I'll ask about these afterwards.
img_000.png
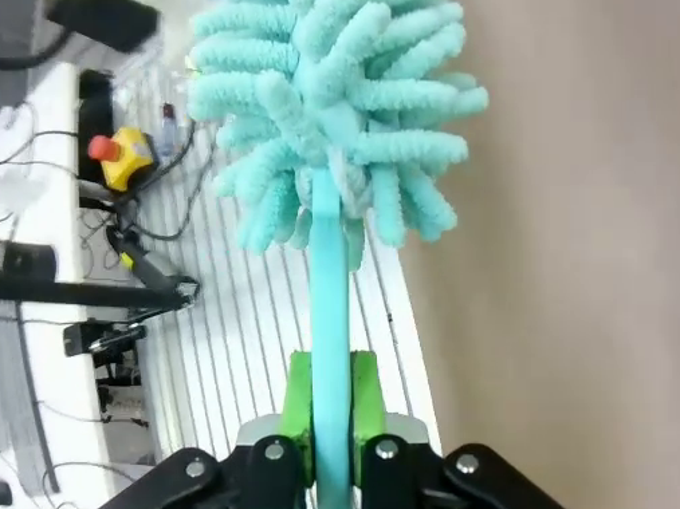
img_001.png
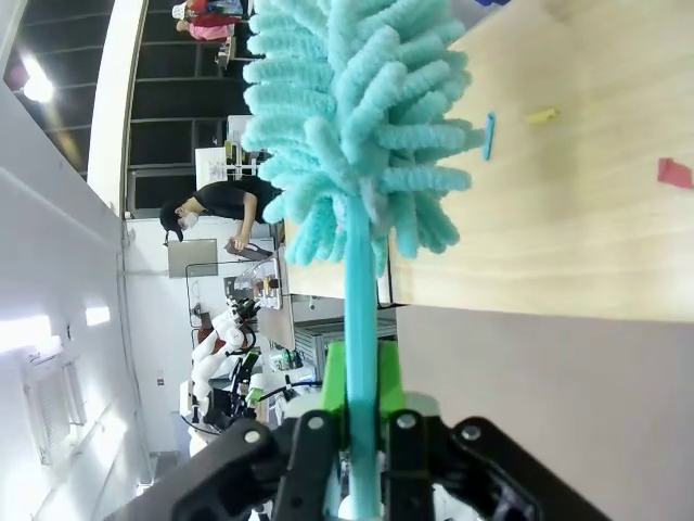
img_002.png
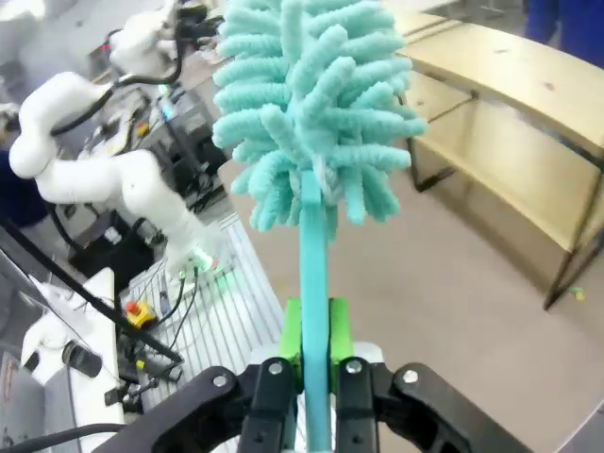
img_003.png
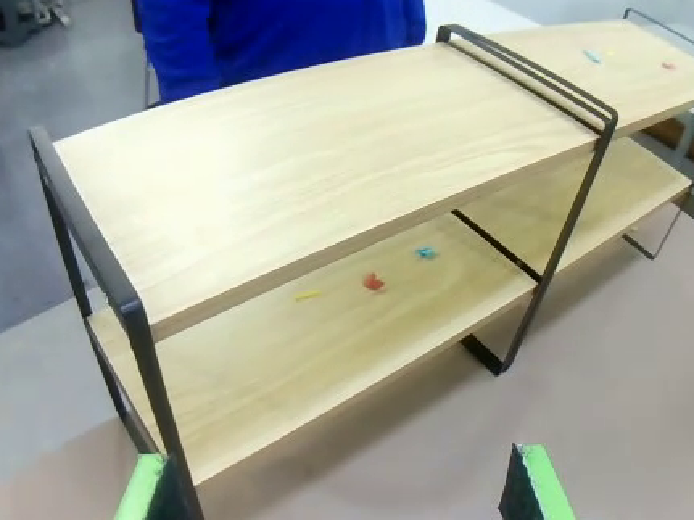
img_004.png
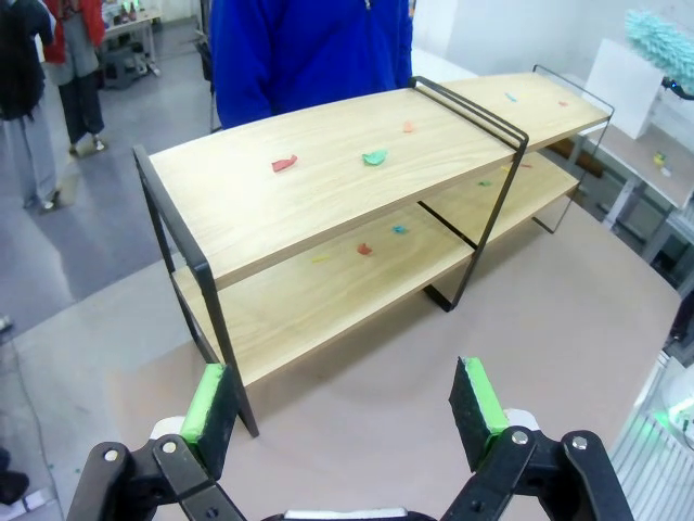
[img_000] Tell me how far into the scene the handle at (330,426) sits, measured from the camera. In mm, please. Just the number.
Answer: 113
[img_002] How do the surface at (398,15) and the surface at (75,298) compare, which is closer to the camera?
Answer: surface at (398,15)
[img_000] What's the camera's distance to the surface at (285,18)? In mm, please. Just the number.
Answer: 110
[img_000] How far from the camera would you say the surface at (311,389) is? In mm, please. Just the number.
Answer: 119
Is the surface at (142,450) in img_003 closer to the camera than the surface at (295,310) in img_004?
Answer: Nope.
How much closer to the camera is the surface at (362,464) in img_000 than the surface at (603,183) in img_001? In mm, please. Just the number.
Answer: 57
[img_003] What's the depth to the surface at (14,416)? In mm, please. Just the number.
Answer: 1387
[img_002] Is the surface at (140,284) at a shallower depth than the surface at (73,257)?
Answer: Yep.
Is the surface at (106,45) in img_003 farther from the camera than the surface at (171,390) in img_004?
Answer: Yep.
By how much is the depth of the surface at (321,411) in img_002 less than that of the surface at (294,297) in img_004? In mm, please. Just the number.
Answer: 396
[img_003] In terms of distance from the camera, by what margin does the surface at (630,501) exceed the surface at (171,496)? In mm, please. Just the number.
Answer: 449
